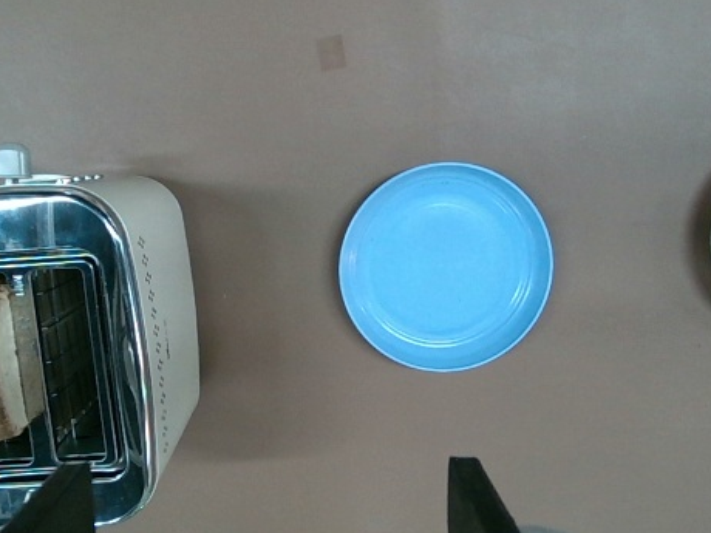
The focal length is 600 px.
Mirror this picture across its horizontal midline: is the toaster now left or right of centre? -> Left.
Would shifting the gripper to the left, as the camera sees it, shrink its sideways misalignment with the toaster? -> Yes.
